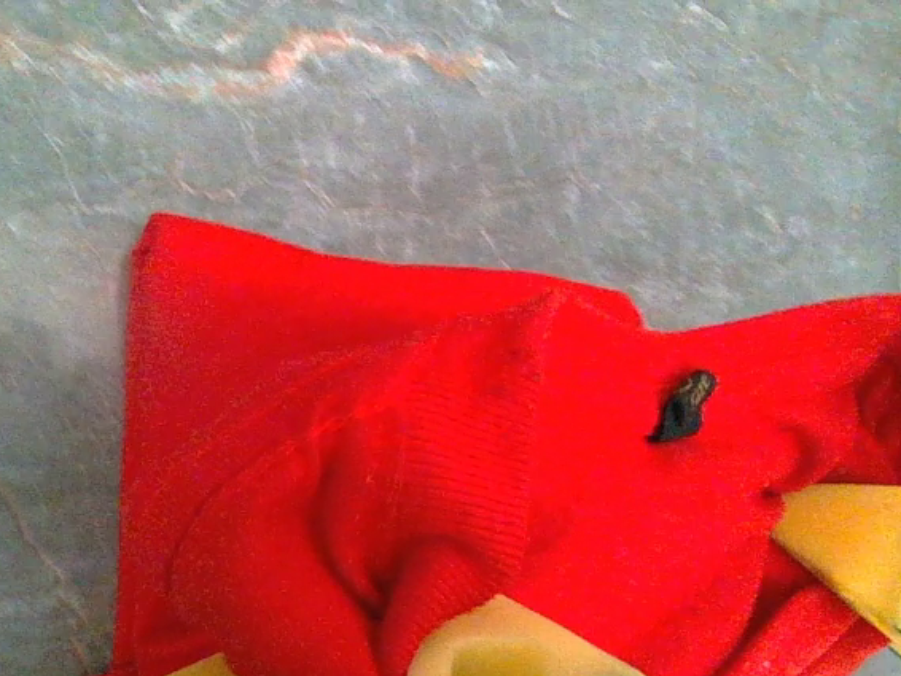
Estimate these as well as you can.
<question>Give a pixel on a small dark tag, and its distance along the optical axis in millimeters. If something is missing from the image, reply "n/a".</question>
<answer>(680, 407), 128 mm</answer>
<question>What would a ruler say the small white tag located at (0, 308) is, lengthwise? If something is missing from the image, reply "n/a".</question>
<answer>n/a</answer>
<question>Do you have the t-shirt in sight? (Y/N)</question>
<answer>Y</answer>
